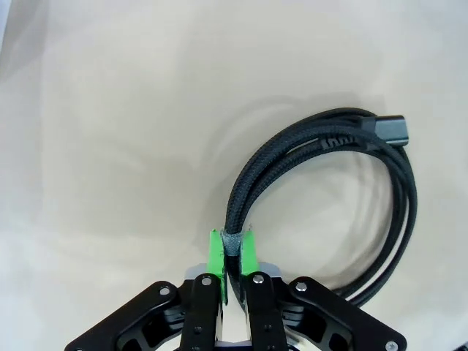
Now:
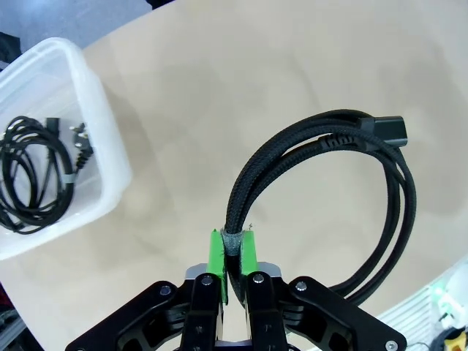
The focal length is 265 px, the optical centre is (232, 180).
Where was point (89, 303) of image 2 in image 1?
out of view
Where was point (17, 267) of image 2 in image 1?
out of view
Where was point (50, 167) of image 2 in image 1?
out of view
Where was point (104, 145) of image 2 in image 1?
out of view
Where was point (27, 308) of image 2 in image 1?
out of view
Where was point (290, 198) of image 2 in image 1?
[268, 232]
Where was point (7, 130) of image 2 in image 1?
out of view
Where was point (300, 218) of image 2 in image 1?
hidden
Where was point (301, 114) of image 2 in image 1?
[357, 81]
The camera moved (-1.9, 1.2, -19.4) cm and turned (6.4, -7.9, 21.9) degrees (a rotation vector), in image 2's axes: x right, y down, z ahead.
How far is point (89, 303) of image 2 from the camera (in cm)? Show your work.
Same point in image 1: out of view, so can't triangulate
Depth by eye ≈ 36.6 cm
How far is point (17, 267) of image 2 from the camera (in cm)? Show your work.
Same point in image 1: out of view, so can't triangulate
Depth by eye ≈ 35.8 cm
